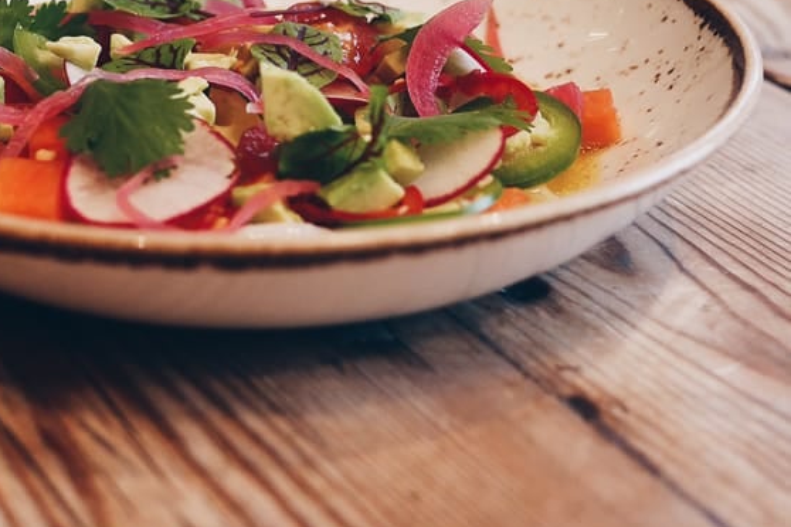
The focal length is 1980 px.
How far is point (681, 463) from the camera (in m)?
0.45
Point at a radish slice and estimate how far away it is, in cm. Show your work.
Pixel: (156, 191)
Endpoints: (68, 206), (234, 165)
Apparent size = √((234 − 68)² + (206 − 165)²) = 171 px
True size ≈ 4.1 cm
Depth = focal length × true size / apparent size = 1980 × 4.1 / 171 = 47.5 cm
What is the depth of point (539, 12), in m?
0.63
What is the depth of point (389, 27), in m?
0.58
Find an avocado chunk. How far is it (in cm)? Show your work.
Pixel: (363, 189)
Endpoints: (319, 194), (400, 184)
Apparent size = √((400 − 319)² + (194 − 184)²) = 82 px
True size ≈ 2.0 cm
Depth = focal length × true size / apparent size = 1980 × 2.0 / 82 = 48.3 cm
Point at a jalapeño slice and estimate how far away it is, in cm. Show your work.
Pixel: (543, 148)
Endpoints: (513, 184), (570, 109)
Apparent size = √((570 − 513)² + (184 − 109)²) = 94 px
True size ≈ 2.5 cm
Depth = focal length × true size / apparent size = 1980 × 2.5 / 94 = 52.7 cm
